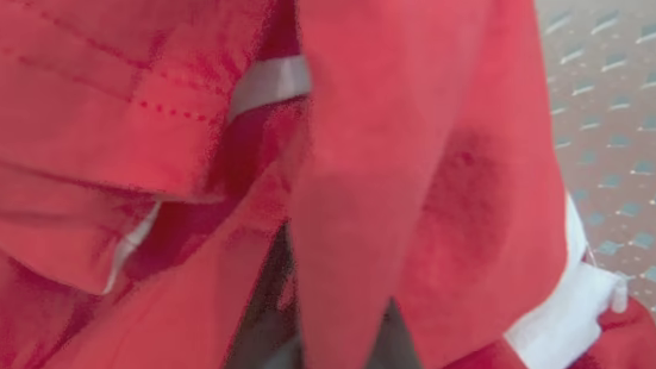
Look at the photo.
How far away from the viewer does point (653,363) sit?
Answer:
Maybe 18.8 centimeters.
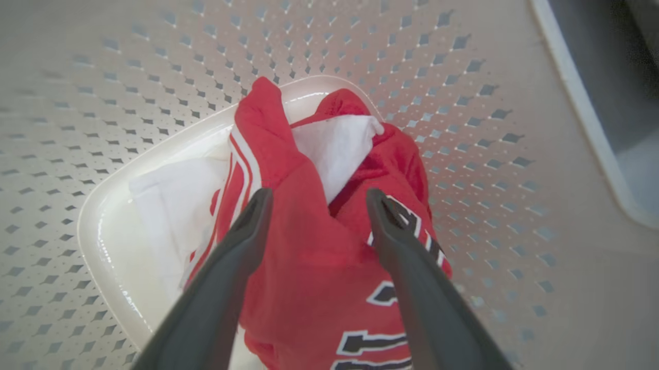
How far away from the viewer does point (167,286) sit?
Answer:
Maybe 18.4 centimeters.
